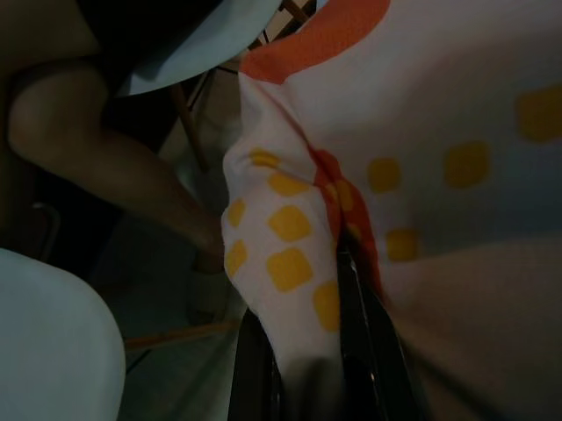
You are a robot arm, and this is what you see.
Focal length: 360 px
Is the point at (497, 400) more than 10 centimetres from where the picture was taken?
No.
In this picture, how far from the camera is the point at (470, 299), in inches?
2.9 inches.
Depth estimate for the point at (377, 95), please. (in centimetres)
8.8 centimetres.
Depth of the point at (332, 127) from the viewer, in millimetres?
88 millimetres.
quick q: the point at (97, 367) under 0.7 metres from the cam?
Yes.
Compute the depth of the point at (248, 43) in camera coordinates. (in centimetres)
51.4 centimetres.
